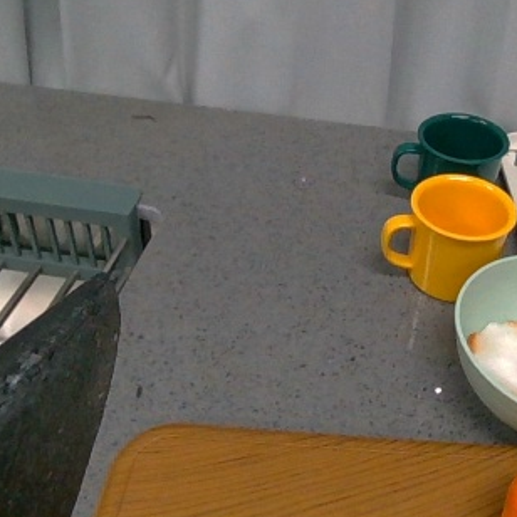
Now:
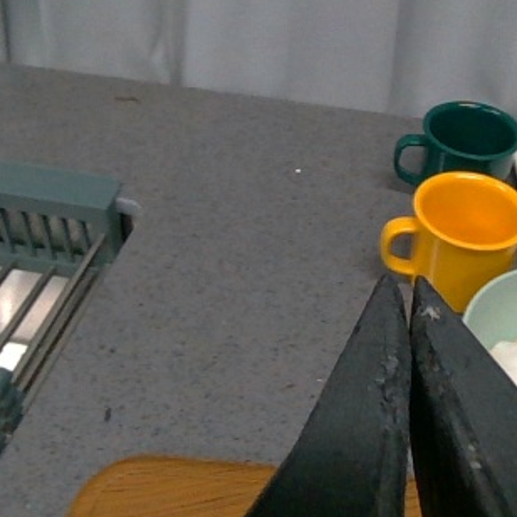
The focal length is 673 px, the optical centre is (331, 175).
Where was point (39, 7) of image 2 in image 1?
[61, 33]
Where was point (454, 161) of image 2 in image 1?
[446, 166]
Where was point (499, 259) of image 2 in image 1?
[488, 250]
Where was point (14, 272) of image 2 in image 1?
[40, 277]
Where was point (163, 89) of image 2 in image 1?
[177, 108]
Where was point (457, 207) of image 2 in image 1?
[450, 204]
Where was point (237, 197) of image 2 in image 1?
[248, 203]
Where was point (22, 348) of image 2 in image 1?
hidden
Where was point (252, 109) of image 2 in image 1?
[259, 125]
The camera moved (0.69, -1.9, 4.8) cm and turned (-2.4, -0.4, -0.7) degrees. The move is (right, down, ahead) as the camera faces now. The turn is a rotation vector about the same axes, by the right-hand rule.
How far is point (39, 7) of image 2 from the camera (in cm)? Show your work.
In image 1: (61, 33)
Lens distortion: small
With the camera's turn undone = (61, 33) rotated by (2.4, 0.4, 0.7) degrees = (66, 0)
Shift in x = 66 - 39 = 27 px
Pixels from centre = 66 - 331 = -265 px
Depth = (focal length * move right - pixels from centre * move ahead) / shift = (673 * 0.69 - (-265) * 4.8) / 27 = (464.37 - (-1272)) / 27 = 1736.37 / 27 = 64.3 cm
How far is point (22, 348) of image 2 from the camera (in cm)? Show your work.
In image 1: hidden, so can't triangulate
Depth ≈ 48.9 cm
